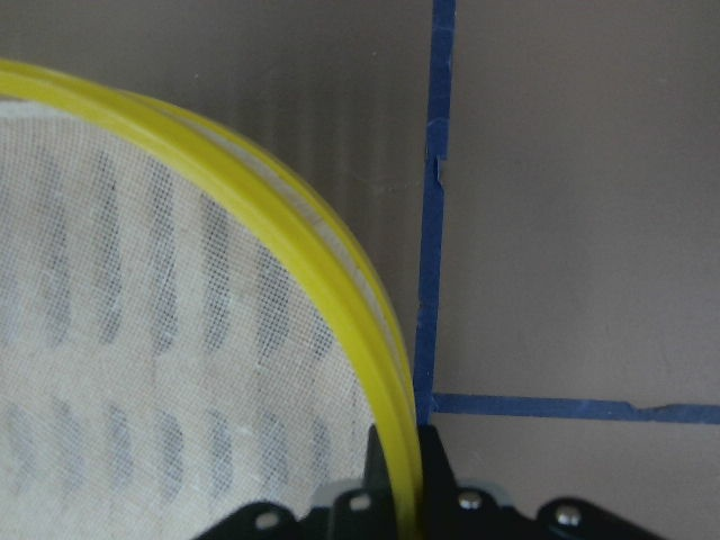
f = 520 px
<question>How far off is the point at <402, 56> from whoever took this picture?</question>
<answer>23.7 cm.</answer>
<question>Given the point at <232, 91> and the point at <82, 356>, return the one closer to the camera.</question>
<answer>The point at <82, 356>.</answer>
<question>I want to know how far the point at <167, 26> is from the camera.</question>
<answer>23.6 cm.</answer>
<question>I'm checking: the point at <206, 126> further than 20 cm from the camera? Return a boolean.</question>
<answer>False</answer>
